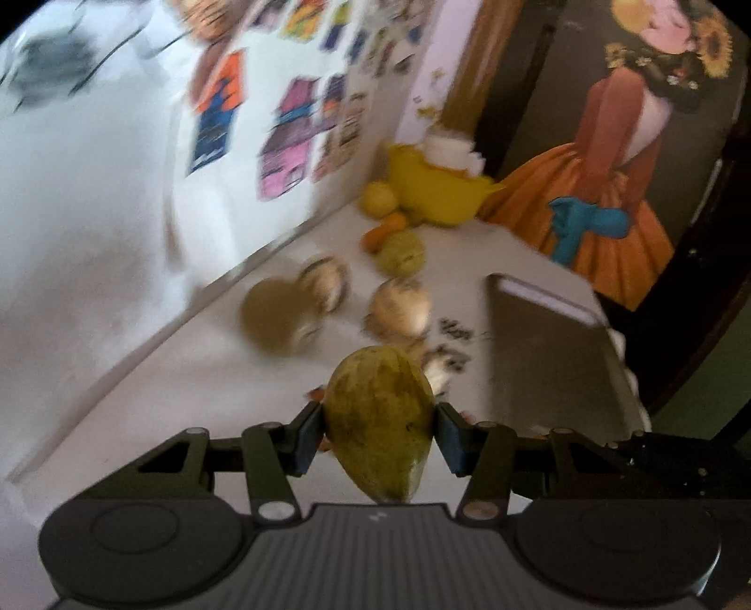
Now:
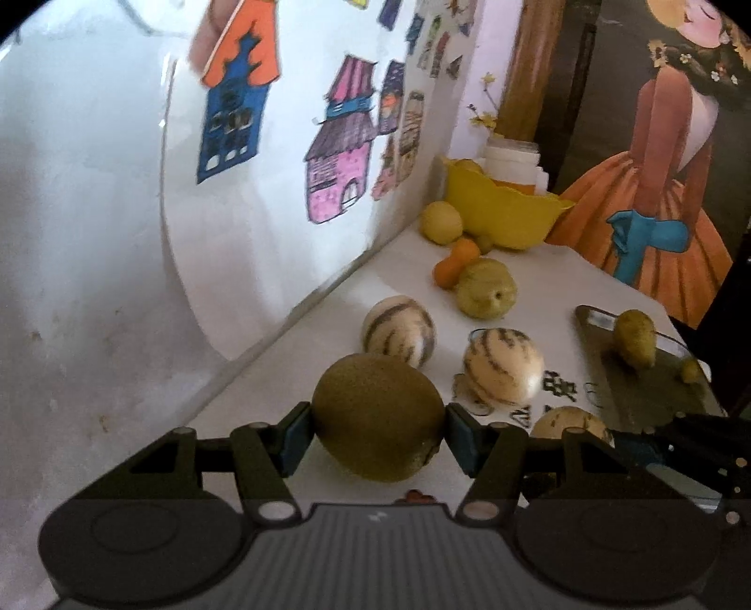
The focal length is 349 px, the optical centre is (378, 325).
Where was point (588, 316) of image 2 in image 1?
[500, 282]
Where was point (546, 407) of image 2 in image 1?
[440, 346]
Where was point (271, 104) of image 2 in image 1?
[239, 119]
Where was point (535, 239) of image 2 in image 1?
[465, 216]
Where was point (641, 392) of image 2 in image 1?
[539, 347]
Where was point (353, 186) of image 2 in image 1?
[296, 172]
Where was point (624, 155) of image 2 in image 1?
[568, 146]
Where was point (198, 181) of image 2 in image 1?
[188, 174]
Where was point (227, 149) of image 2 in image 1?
[208, 152]
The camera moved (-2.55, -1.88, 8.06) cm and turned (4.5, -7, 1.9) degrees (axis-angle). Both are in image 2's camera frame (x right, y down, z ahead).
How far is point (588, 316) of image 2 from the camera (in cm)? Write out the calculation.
In image 1: (500, 282)
Lens distortion: too large to triangulate
Estimated depth ≈ 35.8 cm
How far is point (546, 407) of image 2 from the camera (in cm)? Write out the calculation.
In image 1: (440, 346)
Lens distortion: too large to triangulate
Estimated depth ≈ 23.0 cm
